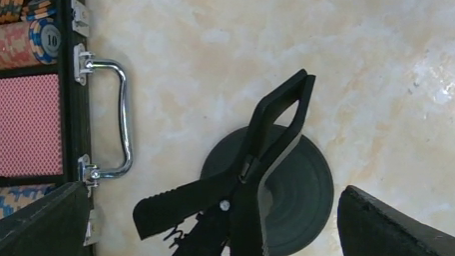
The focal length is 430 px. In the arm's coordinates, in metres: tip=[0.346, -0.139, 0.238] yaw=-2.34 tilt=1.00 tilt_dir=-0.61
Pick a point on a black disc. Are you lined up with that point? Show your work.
Black disc: pixel (296, 190)
Going straight down, the gripper lands at: (208, 197)
Offset right in the image ≈ 0.022 m
Offset up in the image ≈ 0.003 m
Image right, in the arm's axes = (cos(yaw), sin(yaw)) = (cos(-2.34), sin(-2.34)) = (-0.696, -0.718)
Image up, in the arm's axes = (-sin(yaw), cos(yaw)) = (0.718, -0.696)
Move = offset right × image right + offset up × image up = 0.022 × (-0.696, -0.718) + 0.003 × (0.718, -0.696) = (-0.013, -0.018) m
New position = tip + move = (0.346, -0.139) + (-0.013, -0.018) = (0.333, -0.157) m
Distance to move = √((-0.013)² + (-0.018)²) = 0.022 m
Lined up (within 0.02 m)? 0.022 ≥ 0.02, so no
